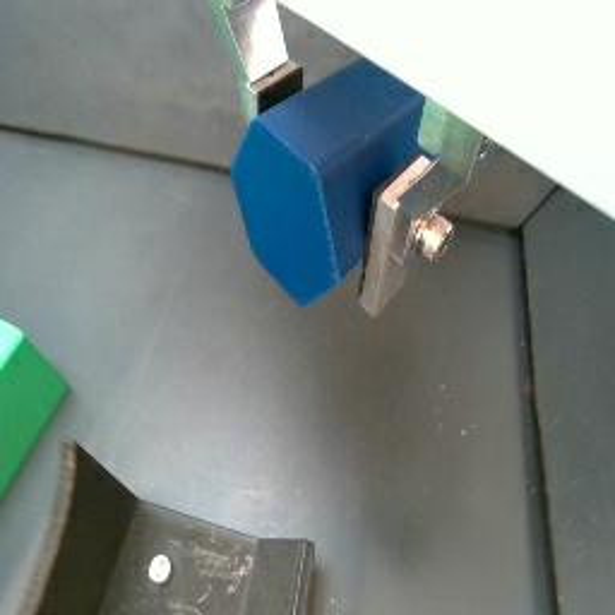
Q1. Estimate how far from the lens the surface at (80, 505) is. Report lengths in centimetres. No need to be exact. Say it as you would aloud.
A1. sixteen centimetres

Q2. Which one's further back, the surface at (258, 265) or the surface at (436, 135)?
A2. the surface at (258, 265)

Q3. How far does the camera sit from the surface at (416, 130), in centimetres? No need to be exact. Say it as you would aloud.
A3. fourteen centimetres

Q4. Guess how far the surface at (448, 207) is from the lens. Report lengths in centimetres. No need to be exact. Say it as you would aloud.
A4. twenty-nine centimetres

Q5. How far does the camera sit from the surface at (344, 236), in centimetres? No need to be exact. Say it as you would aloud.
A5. twelve centimetres

